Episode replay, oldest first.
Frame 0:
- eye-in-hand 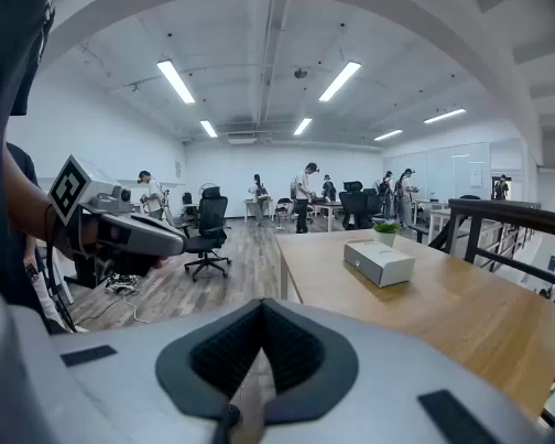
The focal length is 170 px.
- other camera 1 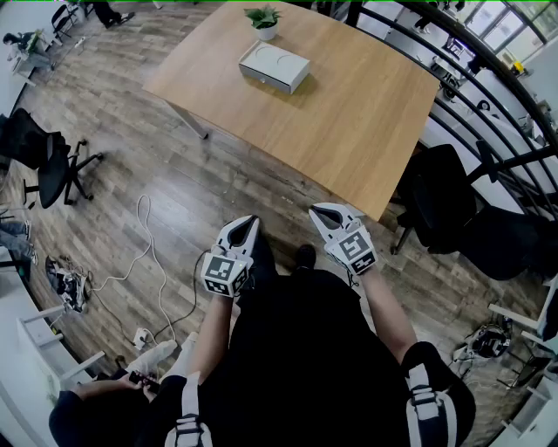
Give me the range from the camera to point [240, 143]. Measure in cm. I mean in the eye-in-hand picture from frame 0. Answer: Point [240, 143] lies at roughly 532 cm from the camera.
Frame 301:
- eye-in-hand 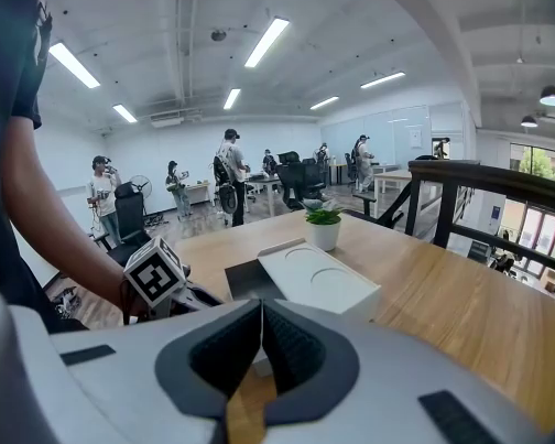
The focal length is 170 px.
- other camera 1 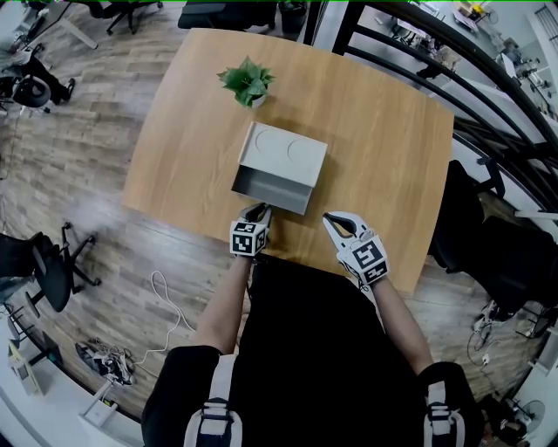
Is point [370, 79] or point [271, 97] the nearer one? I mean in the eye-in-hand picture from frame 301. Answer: For point [370, 79] versus point [271, 97], closer to the camera is point [370, 79].
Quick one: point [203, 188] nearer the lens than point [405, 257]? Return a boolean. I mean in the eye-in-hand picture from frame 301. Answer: false
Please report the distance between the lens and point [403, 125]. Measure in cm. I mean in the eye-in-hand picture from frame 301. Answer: The camera sees point [403, 125] at a depth of 375 cm.
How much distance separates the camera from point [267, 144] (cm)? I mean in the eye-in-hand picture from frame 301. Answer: The image puts point [267, 144] at a depth of 535 cm.
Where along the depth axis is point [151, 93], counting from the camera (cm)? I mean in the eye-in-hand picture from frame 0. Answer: Point [151, 93] lies at roughly 239 cm from the camera.
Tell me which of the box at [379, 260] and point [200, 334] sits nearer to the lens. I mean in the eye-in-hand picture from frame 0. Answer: Of the two, the box at [379, 260] and point [200, 334], the one nearest the camera is point [200, 334].
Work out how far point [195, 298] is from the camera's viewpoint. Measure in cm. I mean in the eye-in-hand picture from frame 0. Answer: Point [195, 298] lies at roughly 159 cm from the camera.
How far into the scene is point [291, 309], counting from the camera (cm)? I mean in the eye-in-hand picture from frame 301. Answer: The range from the camera to point [291, 309] is 9 cm.
